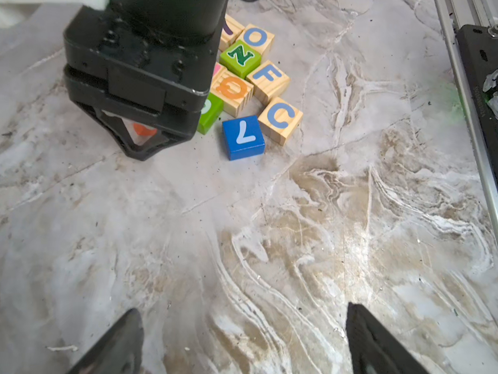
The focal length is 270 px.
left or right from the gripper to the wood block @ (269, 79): right
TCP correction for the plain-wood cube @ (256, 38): right by 9 mm, then up by 74 mm
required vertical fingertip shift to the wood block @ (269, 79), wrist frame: up by 43 mm
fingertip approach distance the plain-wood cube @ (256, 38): 228 mm
